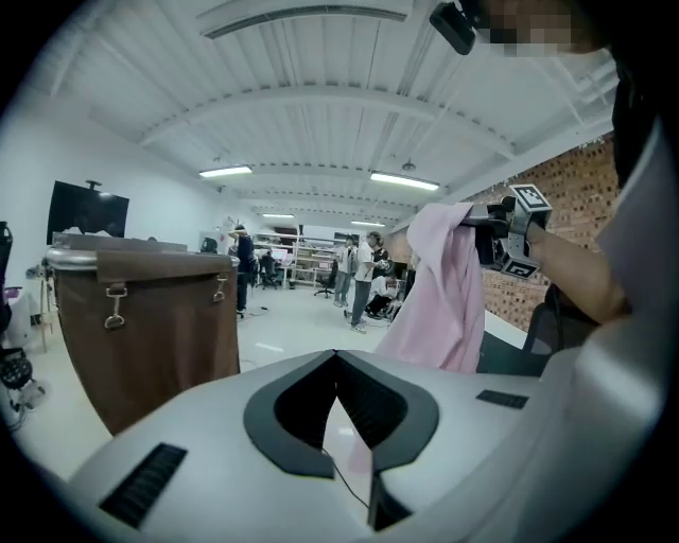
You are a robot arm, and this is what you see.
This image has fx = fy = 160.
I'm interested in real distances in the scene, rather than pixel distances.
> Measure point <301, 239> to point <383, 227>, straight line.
I get 280 cm.
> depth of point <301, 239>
Roughly 510 cm from the viewpoint.
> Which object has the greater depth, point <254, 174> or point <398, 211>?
My answer is point <398, 211>.
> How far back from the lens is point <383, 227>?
The camera is 530 cm from point <383, 227>.
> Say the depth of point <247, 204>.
Roughly 495 cm.
